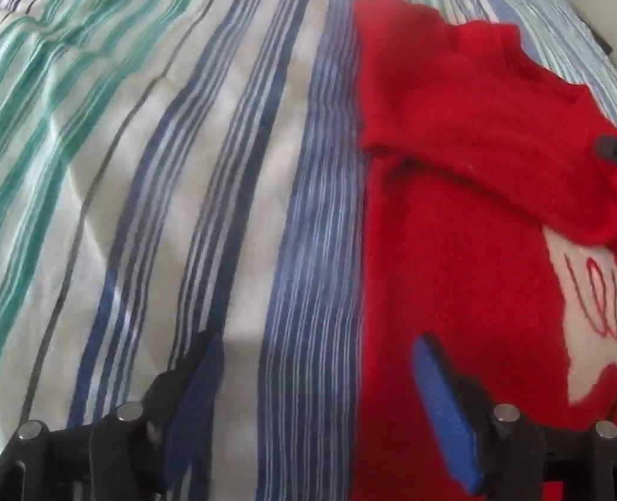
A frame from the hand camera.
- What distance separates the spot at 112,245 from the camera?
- 10.5 centimetres
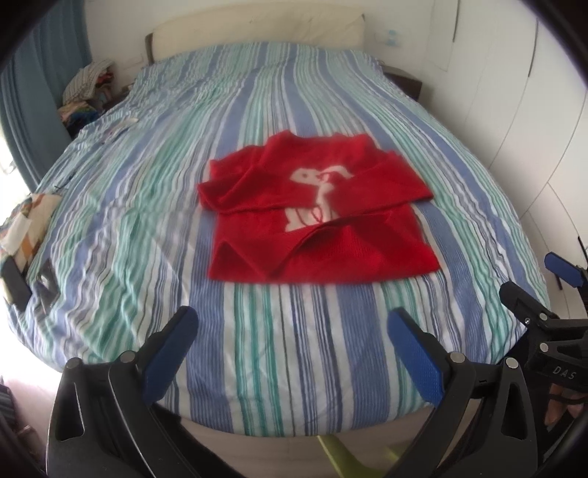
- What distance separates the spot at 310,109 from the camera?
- 59.7 centimetres
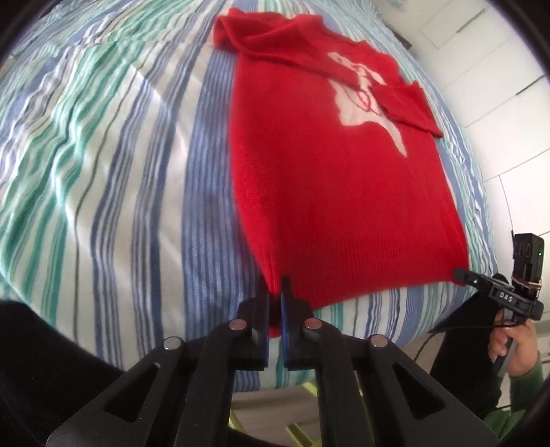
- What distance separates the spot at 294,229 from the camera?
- 14.7 centimetres
